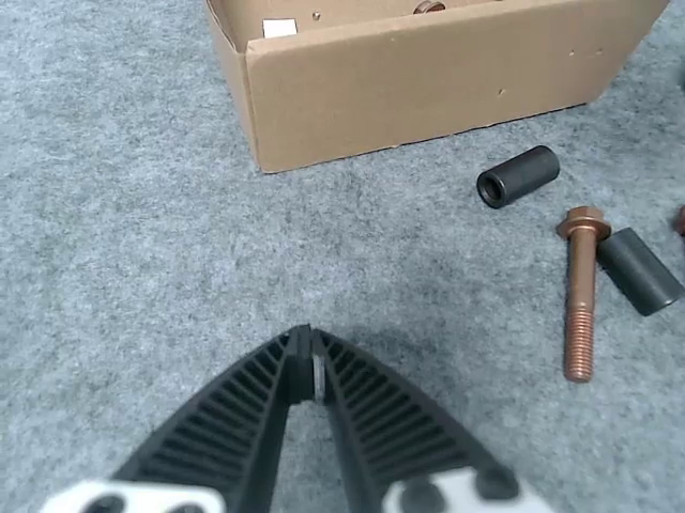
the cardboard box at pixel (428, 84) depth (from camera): 20.0 cm
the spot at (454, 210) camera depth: 21.4 cm
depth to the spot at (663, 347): 19.1 cm
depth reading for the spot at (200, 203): 21.0 cm
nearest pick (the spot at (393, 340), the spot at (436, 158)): the spot at (393, 340)
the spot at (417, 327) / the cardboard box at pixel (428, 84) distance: 9.9 cm
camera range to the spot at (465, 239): 20.8 cm
